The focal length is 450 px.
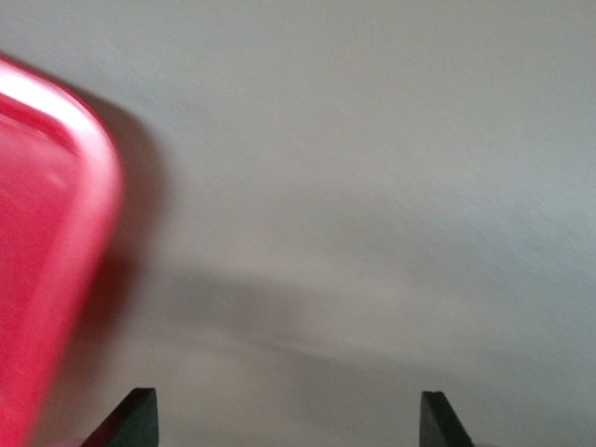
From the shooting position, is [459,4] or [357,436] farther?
[357,436]

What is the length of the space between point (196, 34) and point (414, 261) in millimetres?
143

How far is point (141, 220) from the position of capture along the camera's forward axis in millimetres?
210

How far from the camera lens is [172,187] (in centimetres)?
20.8

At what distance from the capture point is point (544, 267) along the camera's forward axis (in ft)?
0.697

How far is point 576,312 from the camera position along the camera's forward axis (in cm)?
21.5

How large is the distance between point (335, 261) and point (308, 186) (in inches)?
1.48

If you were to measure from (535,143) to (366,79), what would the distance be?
85mm

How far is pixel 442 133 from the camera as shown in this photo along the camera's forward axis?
0.206 m

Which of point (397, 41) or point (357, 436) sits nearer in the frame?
point (397, 41)

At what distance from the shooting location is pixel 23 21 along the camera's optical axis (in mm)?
201

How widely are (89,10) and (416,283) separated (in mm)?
191

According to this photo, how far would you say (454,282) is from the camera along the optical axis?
0.701 feet

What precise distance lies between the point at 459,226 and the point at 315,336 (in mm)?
87

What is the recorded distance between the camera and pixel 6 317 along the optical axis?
215 mm

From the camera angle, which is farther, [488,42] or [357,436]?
[357,436]

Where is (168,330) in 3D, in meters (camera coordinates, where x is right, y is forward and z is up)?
(-0.063, 0.216, -0.052)

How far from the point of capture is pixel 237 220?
0.690 ft

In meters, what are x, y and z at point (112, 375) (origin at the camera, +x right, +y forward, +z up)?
(-0.091, 0.218, -0.075)

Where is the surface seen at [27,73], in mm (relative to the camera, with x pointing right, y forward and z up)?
(-102, 175, 56)

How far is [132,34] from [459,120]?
15.0 centimetres
